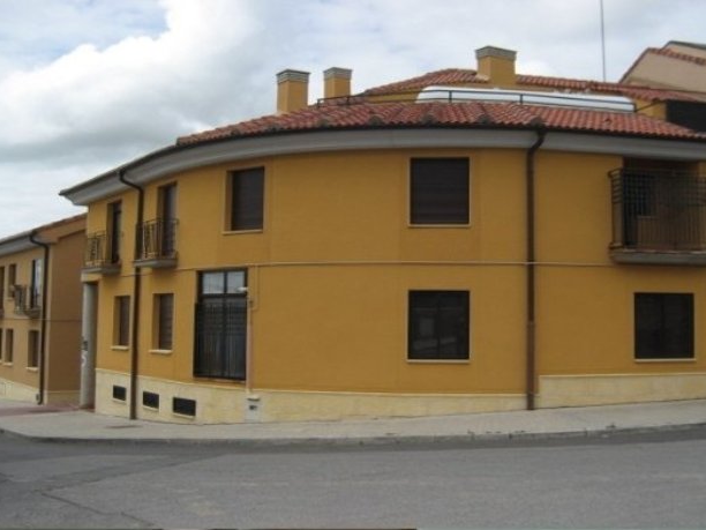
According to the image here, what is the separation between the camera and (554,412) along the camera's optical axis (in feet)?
49.7

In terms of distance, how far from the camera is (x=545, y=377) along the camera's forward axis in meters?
15.8

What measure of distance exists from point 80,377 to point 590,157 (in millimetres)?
19571

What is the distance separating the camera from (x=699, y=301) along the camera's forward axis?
16.8 metres

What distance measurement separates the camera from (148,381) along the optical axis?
2020 centimetres

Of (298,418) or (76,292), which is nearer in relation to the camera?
(298,418)

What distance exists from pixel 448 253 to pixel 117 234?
11.0 metres

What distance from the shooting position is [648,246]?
16.5 m

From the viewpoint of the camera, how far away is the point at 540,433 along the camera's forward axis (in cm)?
1318

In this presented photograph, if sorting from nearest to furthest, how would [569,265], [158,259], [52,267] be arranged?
1. [569,265]
2. [158,259]
3. [52,267]

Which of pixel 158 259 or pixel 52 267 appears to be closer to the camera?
pixel 158 259

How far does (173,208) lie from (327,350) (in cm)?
590

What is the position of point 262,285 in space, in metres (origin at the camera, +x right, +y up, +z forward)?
(-1.76, -0.40, 16.86)

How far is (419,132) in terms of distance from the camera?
15.7 m

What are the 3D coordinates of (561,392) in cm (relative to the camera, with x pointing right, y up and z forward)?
(383, -233, 1581)

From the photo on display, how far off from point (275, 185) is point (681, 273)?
26.6 ft

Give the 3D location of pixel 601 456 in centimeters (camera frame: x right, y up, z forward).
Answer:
(315, -243, 1090)

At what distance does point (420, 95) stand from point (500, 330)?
653cm

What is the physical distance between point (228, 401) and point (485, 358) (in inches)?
205

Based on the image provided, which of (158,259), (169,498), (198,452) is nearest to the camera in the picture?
(169,498)

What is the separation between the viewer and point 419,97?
64.4 feet

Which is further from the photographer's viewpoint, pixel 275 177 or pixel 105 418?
pixel 105 418

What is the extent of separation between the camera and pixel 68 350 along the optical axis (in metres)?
29.4
